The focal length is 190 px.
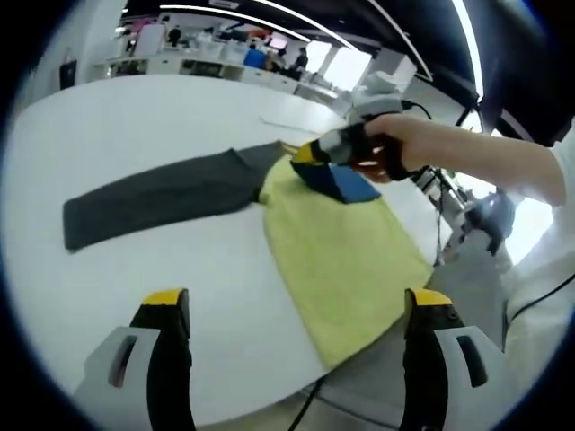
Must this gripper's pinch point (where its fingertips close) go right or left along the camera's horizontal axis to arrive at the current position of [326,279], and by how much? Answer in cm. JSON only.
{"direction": "right", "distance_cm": 4.4}

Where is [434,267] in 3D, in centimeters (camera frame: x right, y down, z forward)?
(35.6, 14.6, 37.5)

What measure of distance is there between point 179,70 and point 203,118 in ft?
6.696

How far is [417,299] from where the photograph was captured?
86 millimetres

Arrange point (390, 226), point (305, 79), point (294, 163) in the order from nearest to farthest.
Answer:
point (294, 163) → point (390, 226) → point (305, 79)

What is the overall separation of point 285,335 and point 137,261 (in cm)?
17.4

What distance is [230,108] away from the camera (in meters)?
0.518

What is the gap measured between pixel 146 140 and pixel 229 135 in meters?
0.190

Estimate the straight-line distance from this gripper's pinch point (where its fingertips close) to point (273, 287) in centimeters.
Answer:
8.6

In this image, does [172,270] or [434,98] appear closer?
[172,270]

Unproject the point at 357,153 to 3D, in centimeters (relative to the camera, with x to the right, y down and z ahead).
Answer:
(8.3, -7.5, 23.9)

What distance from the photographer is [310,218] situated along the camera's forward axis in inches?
11.95

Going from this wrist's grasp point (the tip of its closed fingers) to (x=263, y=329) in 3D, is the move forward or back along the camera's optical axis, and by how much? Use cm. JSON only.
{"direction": "forward", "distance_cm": 3.7}

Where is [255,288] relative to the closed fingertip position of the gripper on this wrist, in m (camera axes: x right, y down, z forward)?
(-0.040, 0.034, 0.066)

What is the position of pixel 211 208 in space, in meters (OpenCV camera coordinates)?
(-0.111, -0.002, 0.236)

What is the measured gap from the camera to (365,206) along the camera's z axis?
16.32 inches

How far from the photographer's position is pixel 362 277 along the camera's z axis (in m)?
0.262

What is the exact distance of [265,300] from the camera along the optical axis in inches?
7.28

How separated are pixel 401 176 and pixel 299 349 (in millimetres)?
240

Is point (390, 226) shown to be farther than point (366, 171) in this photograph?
Yes

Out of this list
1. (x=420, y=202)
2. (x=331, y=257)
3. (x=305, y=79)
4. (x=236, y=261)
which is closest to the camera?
(x=236, y=261)

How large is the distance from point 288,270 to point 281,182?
169 mm

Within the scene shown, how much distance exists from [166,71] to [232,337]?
96.47 inches

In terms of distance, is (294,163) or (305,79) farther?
(305,79)

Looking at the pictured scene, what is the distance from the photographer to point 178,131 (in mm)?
326

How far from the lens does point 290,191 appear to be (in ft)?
1.081

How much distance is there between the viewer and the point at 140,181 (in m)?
0.206
